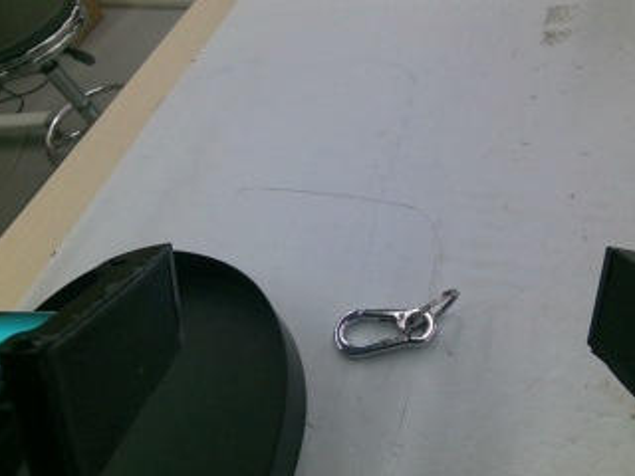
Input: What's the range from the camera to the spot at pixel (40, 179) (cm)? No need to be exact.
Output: Around 142cm.
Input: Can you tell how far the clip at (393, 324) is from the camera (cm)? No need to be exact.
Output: Depth: 21cm.
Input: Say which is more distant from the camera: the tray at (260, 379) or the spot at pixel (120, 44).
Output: The spot at pixel (120, 44), it's more distant.
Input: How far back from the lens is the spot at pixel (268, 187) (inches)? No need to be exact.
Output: Its depth is about 11in.
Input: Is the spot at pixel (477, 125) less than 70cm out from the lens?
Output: Yes
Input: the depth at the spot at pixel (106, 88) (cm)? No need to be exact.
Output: I'd estimate 139cm.
